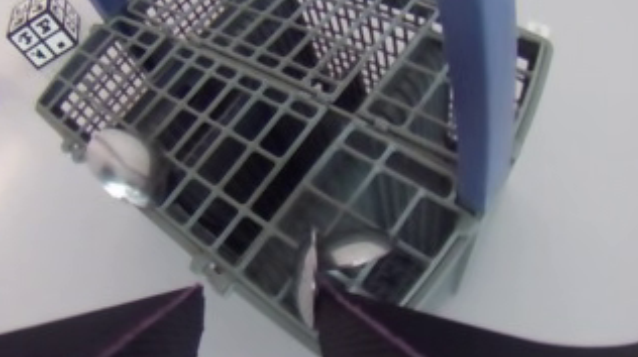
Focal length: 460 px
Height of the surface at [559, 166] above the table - 0.0 cm.
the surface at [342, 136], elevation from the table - 12.4 cm.
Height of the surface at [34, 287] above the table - 0.0 cm.
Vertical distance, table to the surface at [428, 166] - 11.9 cm.
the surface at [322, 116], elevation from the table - 12.4 cm.
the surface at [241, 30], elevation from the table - 11.7 cm.
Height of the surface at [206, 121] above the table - 12.2 cm.
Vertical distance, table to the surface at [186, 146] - 12.0 cm.
